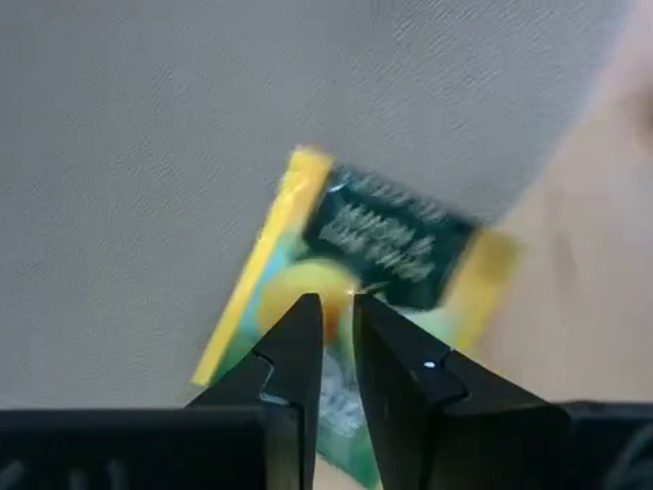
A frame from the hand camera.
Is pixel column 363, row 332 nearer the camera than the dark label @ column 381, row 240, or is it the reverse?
I'd say pixel column 363, row 332.
